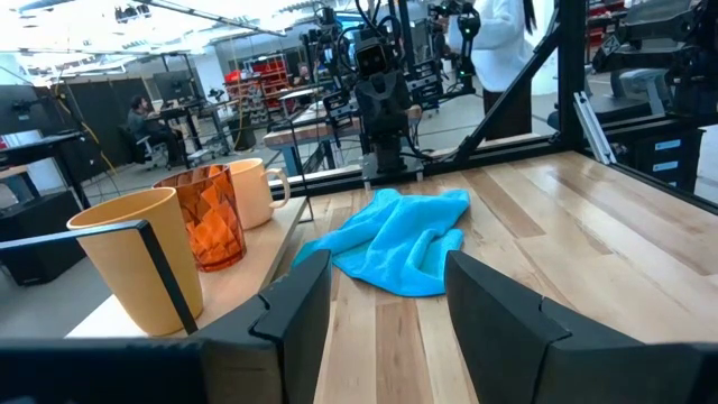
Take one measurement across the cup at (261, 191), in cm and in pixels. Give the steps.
True size ≈ 9.5 cm
Endpoints: (255, 158), (267, 220)
Size in pixels = √((267 - 255)² + (220 - 158)²) = 63 px
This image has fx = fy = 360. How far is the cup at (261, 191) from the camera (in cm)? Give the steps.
Depth = focal length × true size / size in pixels = 360 × 9.5 / 63 = 54.3 cm
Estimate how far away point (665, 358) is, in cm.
3.7
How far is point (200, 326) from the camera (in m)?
0.343
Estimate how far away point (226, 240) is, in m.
0.441
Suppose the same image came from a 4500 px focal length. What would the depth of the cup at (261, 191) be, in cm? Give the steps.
Depth = focal length × true size / size in pixels = 4500 × 9.5 / 63 = 678.6 cm
